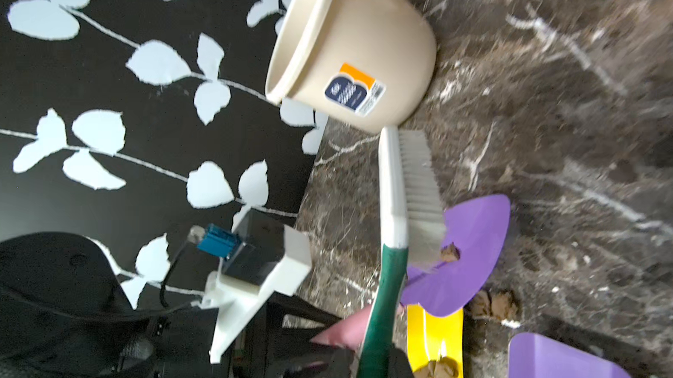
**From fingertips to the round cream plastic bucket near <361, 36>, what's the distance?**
about 31.0 centimeters

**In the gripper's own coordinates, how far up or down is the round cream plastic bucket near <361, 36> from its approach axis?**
9.4 centimeters up

